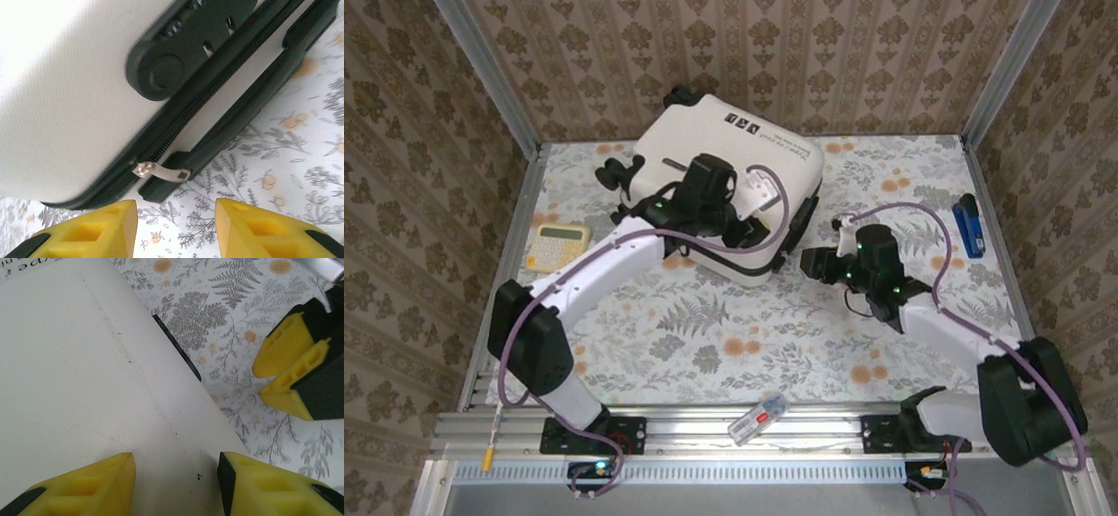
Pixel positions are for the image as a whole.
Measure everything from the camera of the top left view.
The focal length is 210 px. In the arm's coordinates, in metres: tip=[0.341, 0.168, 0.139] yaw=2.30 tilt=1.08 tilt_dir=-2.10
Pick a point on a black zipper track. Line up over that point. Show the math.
Black zipper track: at (192, 110)
Where the gripper would land: (245, 232)
Gap right in the image ≈ 0.007 m, ignoring height (the point only appears left of the landing spot because of the viewpoint)
Gap up in the image ≈ 0.058 m
Image right, in the arm's axes = (cos(yaw), sin(yaw)) = (cos(2.30), sin(2.30)) = (-0.666, 0.746)
Image up, in the arm's axes = (-sin(yaw), cos(yaw)) = (-0.746, -0.666)
Move = gap right × image right + gap up × image up = 0.007 × (-0.666, 0.746) + 0.058 × (-0.746, -0.666) = (-0.048, -0.033) m
Target = tip + move = (0.341, 0.168) + (-0.048, -0.033) = (0.293, 0.135) m
Length of the move = √((-0.048)² + (-0.033)²) = 0.058 m
Lined up before moving (within 0.02 m)? 0.058 ≥ 0.02, so no
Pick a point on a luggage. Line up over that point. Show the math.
Luggage: at (70, 107)
Where the gripper would land: (245, 232)
Gap right in the image ≈ -0.031 m
Gap up in the image ≈ 0.041 m
Image right, in the arm's axes = (cos(yaw), sin(yaw)) = (cos(2.30), sin(2.30)) = (-0.666, 0.746)
Image up, in the arm's axes = (-sin(yaw), cos(yaw)) = (-0.746, -0.666)
Move = gap right × image right + gap up × image up = -0.031 × (-0.666, 0.746) + 0.041 × (-0.746, -0.666) = (-0.010, -0.050) m
Target = tip + move = (0.341, 0.168) + (-0.010, -0.050) = (0.331, 0.118) m
Length of the move = √((-0.010)² + (-0.050)²) = 0.051 m
Lined up before moving (within 0.02 m)? 0.051 ≥ 0.02, so no
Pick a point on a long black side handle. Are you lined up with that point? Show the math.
Long black side handle: at (258, 102)
Where the gripper would land: (245, 232)
Gap right in the image ≈ 0.043 m
Gap up in the image ≈ 0.081 m
Image right, in the arm's axes = (cos(yaw), sin(yaw)) = (cos(2.30), sin(2.30)) = (-0.666, 0.746)
Image up, in the arm's axes = (-sin(yaw), cos(yaw)) = (-0.746, -0.666)
Move = gap right × image right + gap up × image up = 0.043 × (-0.666, 0.746) + 0.081 × (-0.746, -0.666) = (-0.089, -0.022) m
Target = tip + move = (0.341, 0.168) + (-0.089, -0.022) = (0.252, 0.146) m
Length of the move = √((-0.089)² + (-0.022)²) = 0.092 m
Lined up (within 0.02 m)? 0.092 ≥ 0.02, so no
